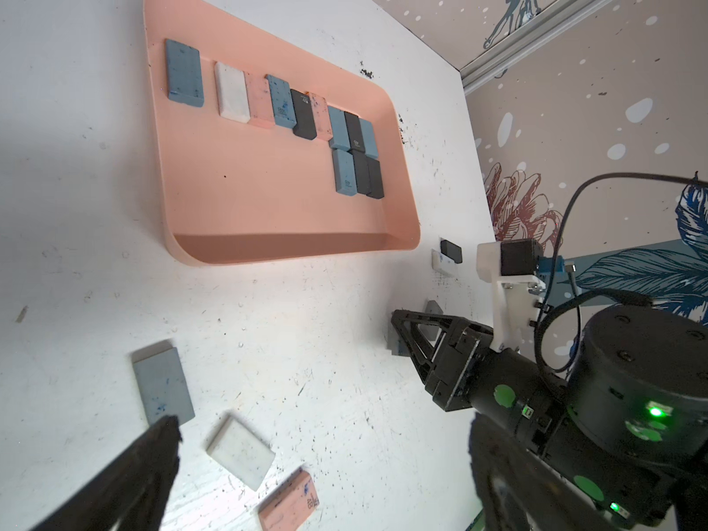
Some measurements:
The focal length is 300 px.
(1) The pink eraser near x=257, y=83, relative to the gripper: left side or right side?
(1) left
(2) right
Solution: 1
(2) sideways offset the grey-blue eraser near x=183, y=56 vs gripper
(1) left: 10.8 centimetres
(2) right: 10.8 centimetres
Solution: 1
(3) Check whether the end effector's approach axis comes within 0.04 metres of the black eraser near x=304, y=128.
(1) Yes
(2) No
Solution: 2
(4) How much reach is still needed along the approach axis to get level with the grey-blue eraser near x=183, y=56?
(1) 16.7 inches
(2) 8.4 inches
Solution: 2
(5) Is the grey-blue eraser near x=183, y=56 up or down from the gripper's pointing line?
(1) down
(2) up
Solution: 2
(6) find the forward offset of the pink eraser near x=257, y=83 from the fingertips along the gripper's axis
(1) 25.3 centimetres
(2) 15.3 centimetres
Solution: 1
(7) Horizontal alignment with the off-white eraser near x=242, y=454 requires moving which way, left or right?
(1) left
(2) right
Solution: 1
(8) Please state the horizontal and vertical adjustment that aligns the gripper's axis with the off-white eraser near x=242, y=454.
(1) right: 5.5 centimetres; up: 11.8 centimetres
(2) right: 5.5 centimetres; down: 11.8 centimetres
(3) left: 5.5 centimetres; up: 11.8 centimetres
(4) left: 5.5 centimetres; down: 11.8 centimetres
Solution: 4
